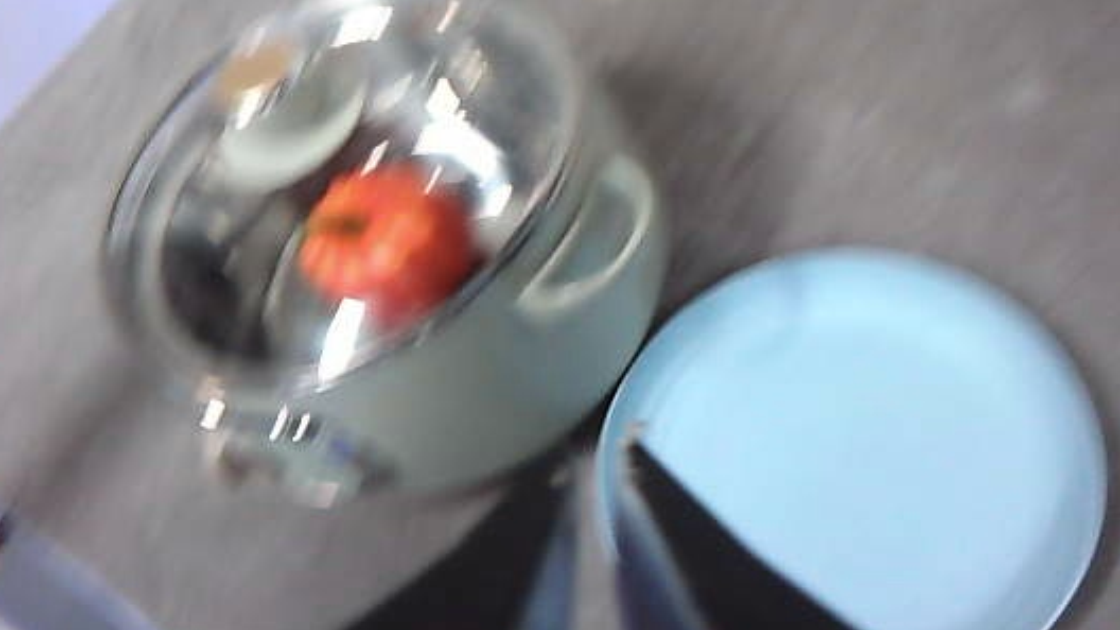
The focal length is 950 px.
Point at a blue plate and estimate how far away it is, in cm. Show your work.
Position in the image: (875, 418)
Edges: (647, 345), (1098, 531)
Size in pixels = √((1098 - 647)² + (531 - 345)²) = 488 px
Real size ≈ 19.6 cm
Distance from the camera = focal length · real size / size in pixels = 950 · 19.6 / 488 = 38.2 cm
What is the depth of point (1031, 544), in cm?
36.8
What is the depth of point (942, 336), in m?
0.42
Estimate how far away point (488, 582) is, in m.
0.09
